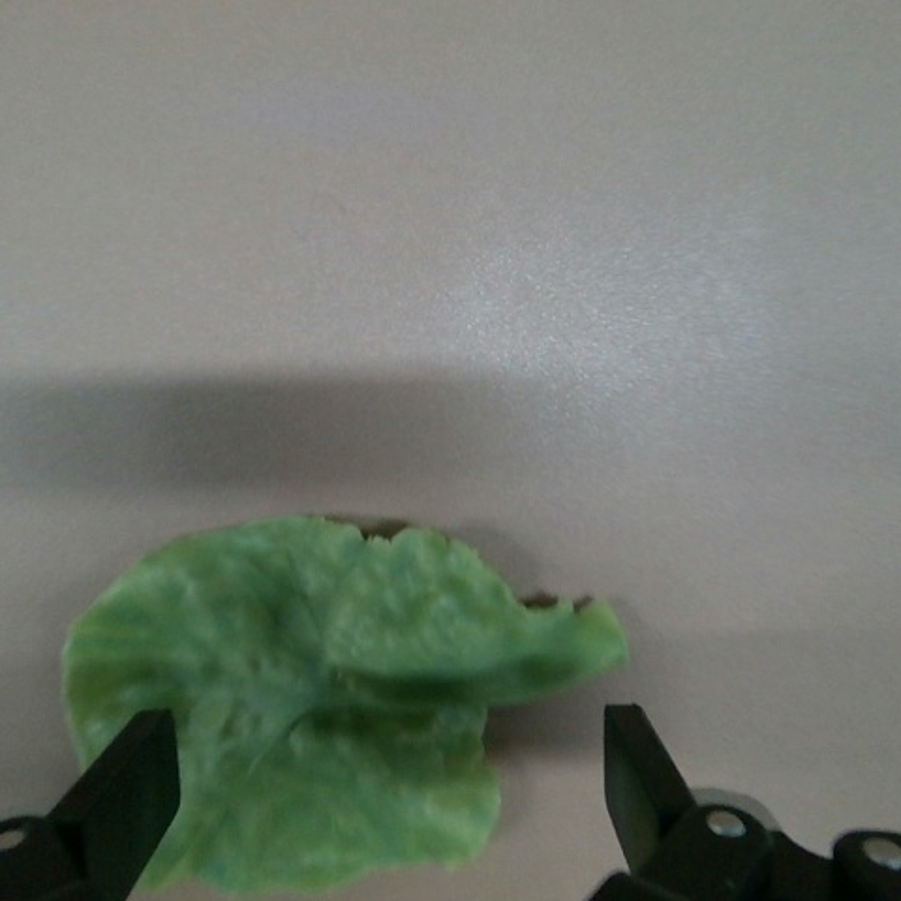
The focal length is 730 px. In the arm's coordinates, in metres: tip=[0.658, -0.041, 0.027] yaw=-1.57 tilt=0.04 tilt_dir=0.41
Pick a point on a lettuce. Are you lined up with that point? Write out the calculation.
Lettuce: at (329, 665)
Where the gripper would land: (393, 711)
Error right in the image ≈ -0.015 m
Error up in the image ≈ 0.012 m
Image right, in the arm's axes = (cos(yaw), sin(yaw)) = (cos(-1.57), sin(-1.57)) = (0.001, -1.000)
Image up, in the arm's axes = (-sin(yaw), cos(yaw)) = (1.000, 0.001)
Move = error right · image right + error up · image up = -0.015 · (0.001, -1.000) + 0.012 · (1.000, 0.001) = (0.012, 0.015) m
Target = tip + move = (0.658, -0.041) + (0.012, 0.015) = (0.670, -0.026) m
Length of the move = √(0.012² + 0.015²) = 0.019 m
Lined up (within 0.02 m)? 0.019 < 0.02, so yes
